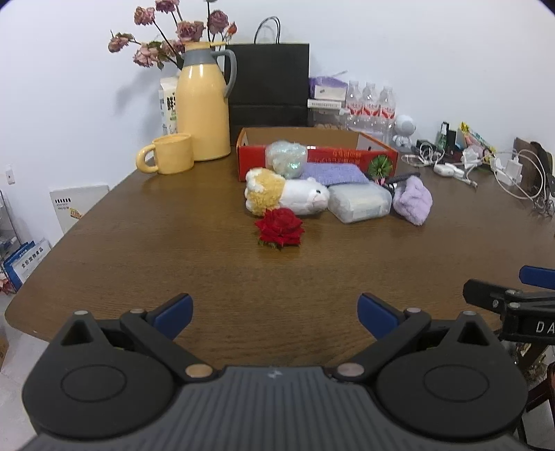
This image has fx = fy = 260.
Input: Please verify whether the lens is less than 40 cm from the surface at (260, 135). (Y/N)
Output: N
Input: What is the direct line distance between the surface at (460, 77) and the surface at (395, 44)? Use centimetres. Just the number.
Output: 31.0
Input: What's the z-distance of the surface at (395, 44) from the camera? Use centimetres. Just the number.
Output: 65.3
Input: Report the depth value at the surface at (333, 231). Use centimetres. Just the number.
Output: 34.2
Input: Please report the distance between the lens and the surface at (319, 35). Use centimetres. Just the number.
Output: 65.4
